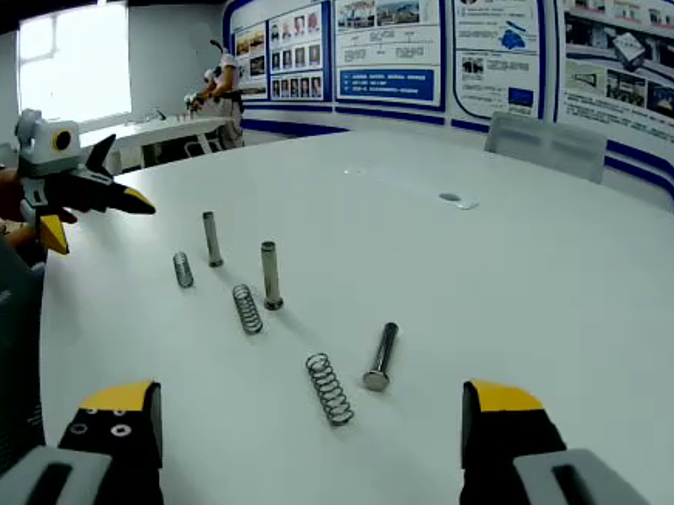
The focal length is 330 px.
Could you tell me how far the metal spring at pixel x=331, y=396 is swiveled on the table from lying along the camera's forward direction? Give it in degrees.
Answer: 20 deg
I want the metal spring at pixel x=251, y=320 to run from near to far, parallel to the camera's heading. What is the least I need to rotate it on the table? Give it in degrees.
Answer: 29 deg
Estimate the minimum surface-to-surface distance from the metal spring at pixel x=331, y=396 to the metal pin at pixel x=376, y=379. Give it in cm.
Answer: 1.5 centimeters
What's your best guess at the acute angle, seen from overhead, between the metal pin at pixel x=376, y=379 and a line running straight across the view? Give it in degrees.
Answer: 70 deg
